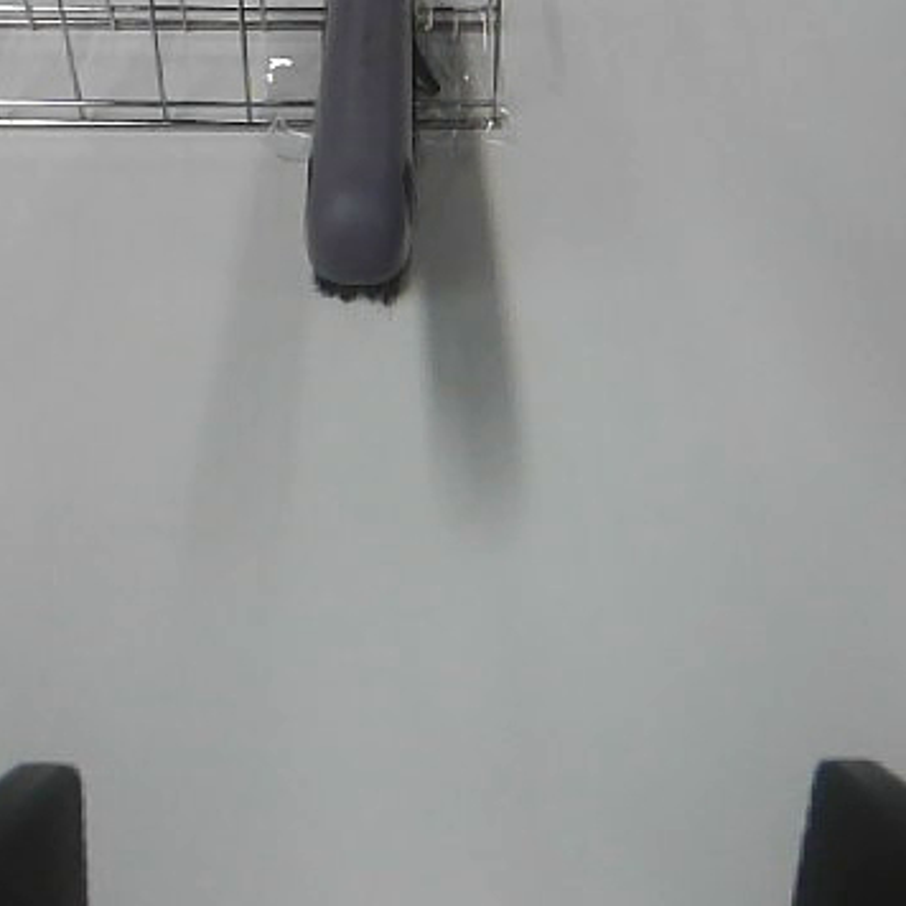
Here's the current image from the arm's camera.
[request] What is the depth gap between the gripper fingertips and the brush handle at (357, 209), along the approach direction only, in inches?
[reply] Around 11.3 inches to go.
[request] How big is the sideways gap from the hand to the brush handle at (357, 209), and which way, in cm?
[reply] 1.9 centimeters left, roughly.
